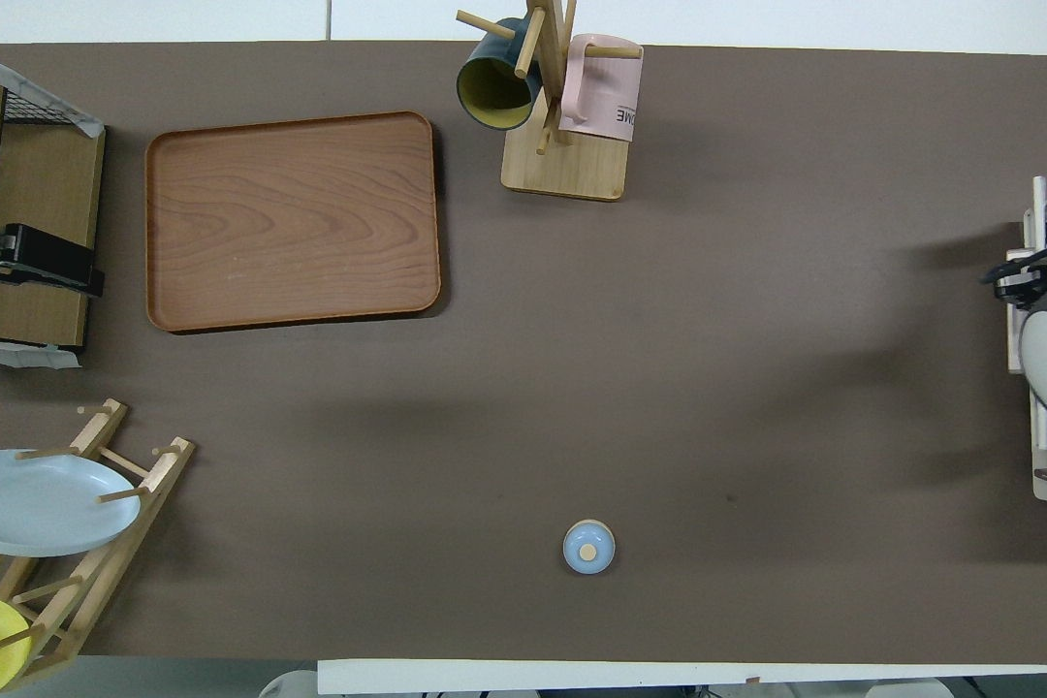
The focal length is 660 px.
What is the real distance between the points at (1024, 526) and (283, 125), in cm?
108.5
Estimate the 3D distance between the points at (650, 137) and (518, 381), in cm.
36.6
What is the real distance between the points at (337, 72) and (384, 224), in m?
0.219
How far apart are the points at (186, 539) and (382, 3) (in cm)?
73.6
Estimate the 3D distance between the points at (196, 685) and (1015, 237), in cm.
191.0
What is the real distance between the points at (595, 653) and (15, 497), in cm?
67.0
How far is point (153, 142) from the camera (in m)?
0.869
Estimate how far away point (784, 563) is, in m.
0.833
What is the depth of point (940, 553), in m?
0.834
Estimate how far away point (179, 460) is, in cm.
82.2
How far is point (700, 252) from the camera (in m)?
0.865
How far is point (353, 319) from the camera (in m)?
0.848
